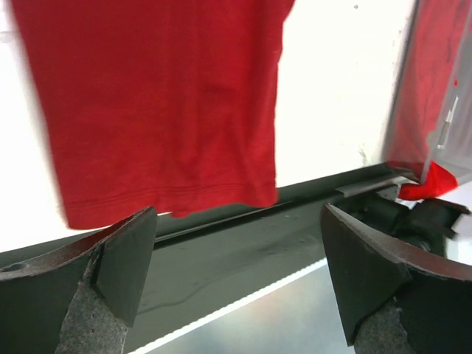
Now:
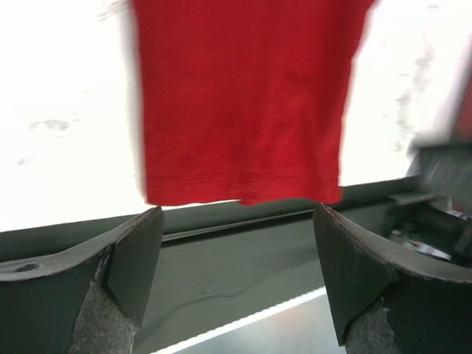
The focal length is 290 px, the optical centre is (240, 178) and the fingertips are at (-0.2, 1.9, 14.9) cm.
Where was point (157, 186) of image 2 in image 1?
[75, 211]
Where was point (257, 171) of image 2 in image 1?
[184, 184]
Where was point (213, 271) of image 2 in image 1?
[154, 283]
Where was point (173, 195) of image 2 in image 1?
[94, 217]
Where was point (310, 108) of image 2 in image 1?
[235, 117]
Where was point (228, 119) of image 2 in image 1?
[146, 138]
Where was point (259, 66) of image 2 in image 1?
[173, 82]
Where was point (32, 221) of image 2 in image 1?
out of view
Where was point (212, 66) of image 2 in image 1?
[120, 87]
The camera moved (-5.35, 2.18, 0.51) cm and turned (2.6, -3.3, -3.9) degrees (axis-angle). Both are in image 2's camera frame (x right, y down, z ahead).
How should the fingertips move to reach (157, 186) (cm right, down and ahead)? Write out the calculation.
In image 1: (75, 211)
Lens distortion: small
With the camera's turn undone = (75, 211) rotated by (-2.6, 3.3, 3.9) degrees = (93, 213)
Disparity in x = 93 − 157 = -64 px
Pixels from centre = 93 − 240 = -147 px
Depth = (focal length × move right − pixels from centre × move ahead) / disparity = (290 × (-5.35) − (-147) × 0.51) / (-64) = (-1551.5 − (-74.97)) / (-64) = -1476.53 / (-64) = 23.1 cm
Right of the camera = (x − centre x) × depth / focal length = (157 − 240) × 23.1 / 290 = -6.6 cm
Down from the camera = (y − centre y) × depth / focal length = (186 − 178) × 23.1 / 290 = 0.6 cm
Offset = (right, down, depth) − fingertips = (-6.6, 0.6, 23.1) − (-0.2, 1.9, 14.9) = (-6.4, -1.3, 8.2) cm
Is that point where the fingertips would close? no
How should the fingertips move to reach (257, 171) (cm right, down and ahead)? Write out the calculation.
In image 1: (184, 184)
Lens distortion: small
With the camera's turn undone = (184, 184) rotated by (-2.6, 3.3, 3.9) degrees = (200, 194)
Disparity in x = 200 − 257 = -57 px
Pixels from centre = 200 − 240 = -40 px
Depth = (focal length × move right − pixels from centre × move ahead) / disparity = (290 × (-5.35) − (-40) × 0.51) / (-57) = (-1551.5 − (-20.4)) / (-57) = -1531.1 / (-57) = 26.9 cm
Right of the camera = (x − centre x) × depth / focal length = (257 − 240) × 26.9 / 290 = 1.6 cm
Down from the camera = (y − centre y) × depth / focal length = (171 − 178) × 26.9 / 290 = -0.6 cm
Offset = (right, down, depth) − fingertips = (1.6, -0.6, 26.9) − (-0.2, 1.9, 14.9) = (1.8, -2.5, 12.0) cm
Is that point where the fingertips would close? no
